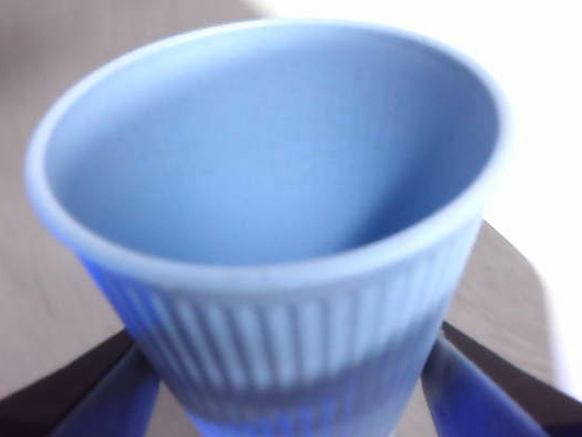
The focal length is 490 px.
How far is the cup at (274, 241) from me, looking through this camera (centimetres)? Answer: 14.2 cm
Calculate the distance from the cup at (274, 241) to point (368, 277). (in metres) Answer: 0.083 m
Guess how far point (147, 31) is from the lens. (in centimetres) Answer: 50.0 cm
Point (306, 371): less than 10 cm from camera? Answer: yes
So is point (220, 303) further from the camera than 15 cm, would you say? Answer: no
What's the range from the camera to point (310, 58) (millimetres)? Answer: 113 mm
